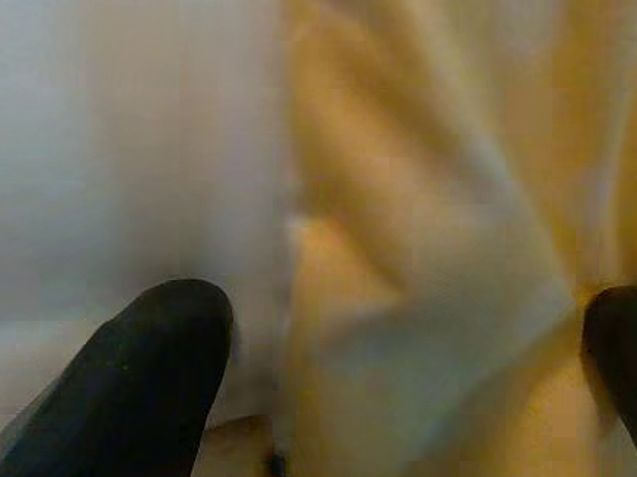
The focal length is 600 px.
1. At what distance from the camera does the spot at pixel [209, 295] appear in cm? Answer in JSON.
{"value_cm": 8.6}
2. The spot at pixel [537, 155] is how far from the camera in cm? Answer in JSON.
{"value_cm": 8.2}
3. how far away is the spot at pixel [328, 435] from the spot at pixel [209, 222]
(Unit: cm) Answer in JSON.
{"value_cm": 3.7}
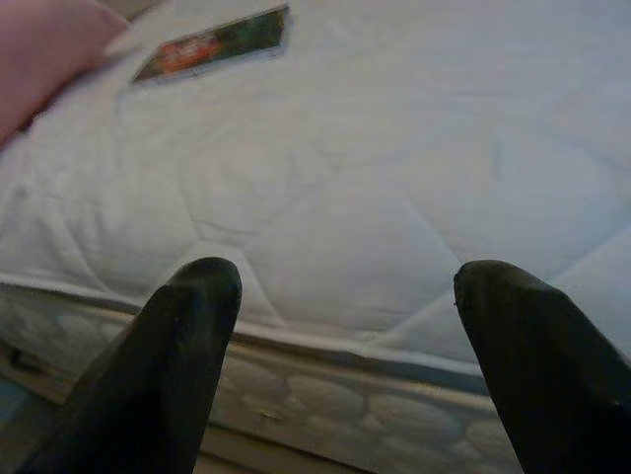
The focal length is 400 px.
4. At what distance from the camera does the spot at pixel [143, 123] appear in cm? Answer in JSON.
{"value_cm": 43.6}
5. The spot at pixel [587, 177] is how far from the camera in cm? Answer in JSON.
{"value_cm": 24.3}
6. how far away is the spot at pixel [143, 123] from the spot at pixel [587, 177]
(Unit: cm) Answer in JSON.
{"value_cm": 41.8}
